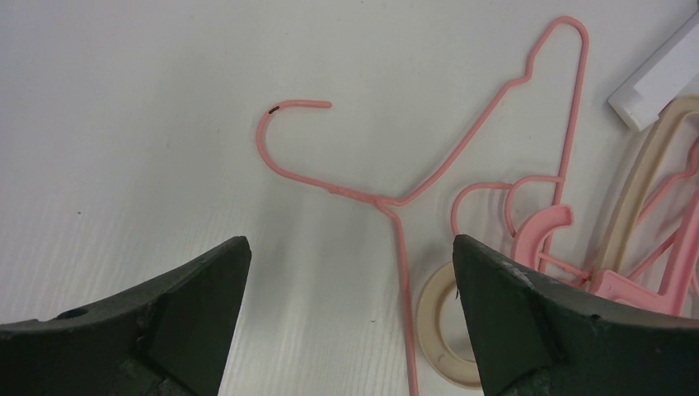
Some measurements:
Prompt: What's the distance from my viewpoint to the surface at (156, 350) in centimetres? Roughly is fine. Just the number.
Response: 8

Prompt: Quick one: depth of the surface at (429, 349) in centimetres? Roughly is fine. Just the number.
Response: 21

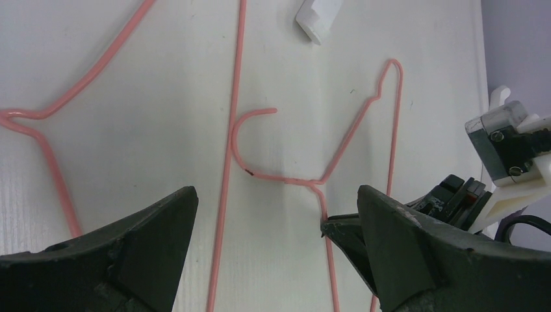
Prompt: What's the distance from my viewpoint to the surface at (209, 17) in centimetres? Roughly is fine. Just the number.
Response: 21

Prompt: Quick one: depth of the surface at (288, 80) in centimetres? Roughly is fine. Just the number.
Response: 26

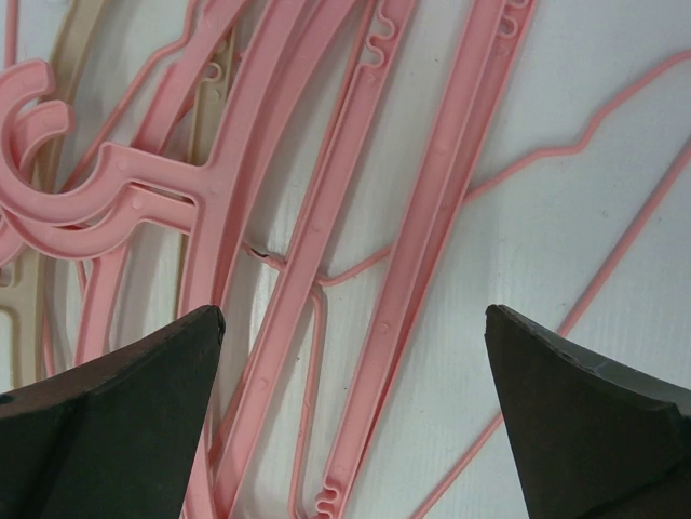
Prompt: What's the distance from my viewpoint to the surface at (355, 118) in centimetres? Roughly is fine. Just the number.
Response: 25

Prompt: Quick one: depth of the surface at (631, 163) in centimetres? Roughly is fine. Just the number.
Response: 23

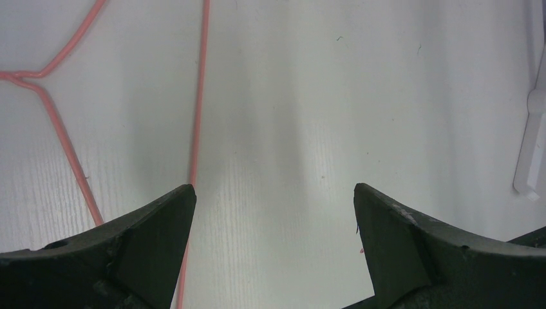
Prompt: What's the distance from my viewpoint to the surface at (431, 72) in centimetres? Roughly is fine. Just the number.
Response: 39

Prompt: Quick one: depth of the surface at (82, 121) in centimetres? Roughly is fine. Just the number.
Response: 21

